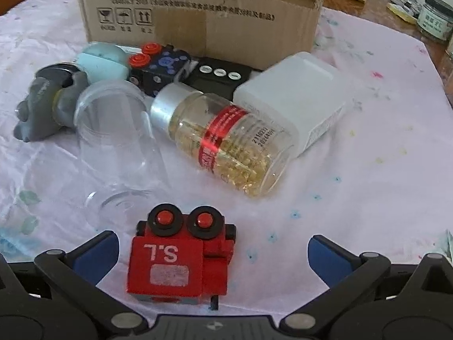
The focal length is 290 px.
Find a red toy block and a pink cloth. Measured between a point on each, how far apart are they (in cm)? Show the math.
Red toy block: pixel (181, 262), depth ≈ 13.3 cm
Pink cloth: pixel (362, 173), depth ≈ 20.0 cm
Offset across the image ≈ 13.3 cm
Depth offset = 20.0 - 13.3 = 6.7 cm
Straight-line distance = √(offset across the image² + depth offset²) = √(13.3² + 6.7²) = 14.9 cm
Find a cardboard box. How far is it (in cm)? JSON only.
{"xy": [201, 11], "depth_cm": 23.5}
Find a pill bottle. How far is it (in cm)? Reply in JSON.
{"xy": [224, 138], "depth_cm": 16.3}
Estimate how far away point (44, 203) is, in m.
0.177
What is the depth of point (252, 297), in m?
0.146
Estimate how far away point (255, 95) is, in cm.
19.3
